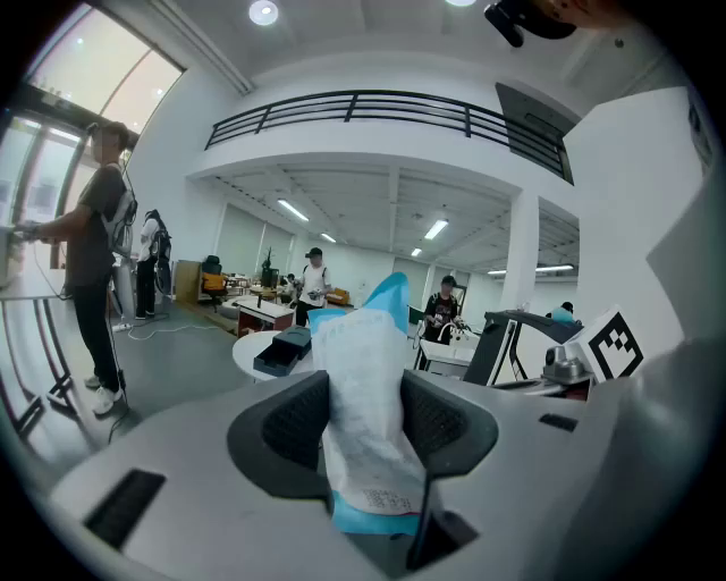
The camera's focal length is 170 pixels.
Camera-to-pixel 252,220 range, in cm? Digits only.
487

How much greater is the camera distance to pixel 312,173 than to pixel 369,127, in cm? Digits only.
111

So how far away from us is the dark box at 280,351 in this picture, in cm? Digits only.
75

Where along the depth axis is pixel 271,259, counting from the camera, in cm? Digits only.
572

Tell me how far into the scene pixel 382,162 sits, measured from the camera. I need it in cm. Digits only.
179

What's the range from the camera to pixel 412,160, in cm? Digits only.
162

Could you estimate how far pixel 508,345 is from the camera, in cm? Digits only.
95

